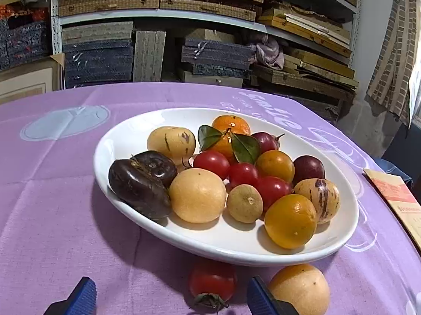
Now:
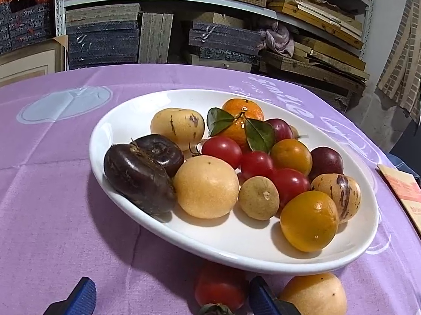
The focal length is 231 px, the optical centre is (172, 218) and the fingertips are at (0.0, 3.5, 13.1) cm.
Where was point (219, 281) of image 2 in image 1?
[211, 273]
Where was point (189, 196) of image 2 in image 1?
[182, 203]
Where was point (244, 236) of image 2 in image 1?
[233, 237]
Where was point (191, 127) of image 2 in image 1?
[183, 143]
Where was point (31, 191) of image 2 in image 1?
[39, 203]
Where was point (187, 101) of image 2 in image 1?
[180, 119]
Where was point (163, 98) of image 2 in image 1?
[158, 117]
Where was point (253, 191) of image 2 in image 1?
[239, 197]
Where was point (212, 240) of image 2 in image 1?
[204, 239]
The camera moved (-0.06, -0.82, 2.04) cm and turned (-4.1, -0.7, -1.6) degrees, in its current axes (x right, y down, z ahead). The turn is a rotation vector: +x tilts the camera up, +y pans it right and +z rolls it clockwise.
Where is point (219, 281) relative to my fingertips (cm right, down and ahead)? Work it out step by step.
In image 1: (211, 273)
Lens distortion: small
With the camera's turn undone = (211, 273) rotated by (4.1, 0.7, 1.6) degrees = (212, 257)
Disparity in y = 257 - 281 = -24 px
Pixels from centre = 257 - 218 = 39 px
Depth = (focal length × move down - pixels from centre × move ahead) / disparity = (231 × (-0.82) - 39 × 2.04) / (-24) = (-189.42 - 79.56) / (-24) = -268.98 / (-24) = 11.2 cm
Right of the camera = (x - centre x) × depth / focal length = (219 - 172) × 11.2 / 231 = 2.3 cm
Down from the camera = (y - centre y) × depth / focal length = (281 - 218) × 11.2 / 231 = 3.1 cm
From the fingertips = (right, down, depth) - fingertips = (2.3, 3.1, 11.2) - (0.0, 3.5, 13.1) = (2.3, -0.4, -1.9) cm
Between the fingers? maybe
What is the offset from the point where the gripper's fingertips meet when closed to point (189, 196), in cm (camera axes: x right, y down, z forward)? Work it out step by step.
In image 1: (182, 203)
Lens distortion: small
With the camera's turn undone = (182, 203) rotated by (4.1, 0.7, 1.6) degrees = (186, 187)
Disparity in y = 187 - 196 = -9 px, too small to triangulate
Depth by eye ≈ 13.6 cm
Right of the camera = (x - centre x) × depth / focal length = (189 - 172) × 13.6 / 231 = 1.0 cm
Down from the camera = (y - centre y) × depth / focal length = (196 - 218) × 13.6 / 231 = -1.3 cm
From the fingertips = (right, down, depth) - fingertips = (1.0, -1.3, 13.6) - (0.0, 3.5, 13.1) = (1.0, -4.8, 0.5) cm
Between the fingers? no
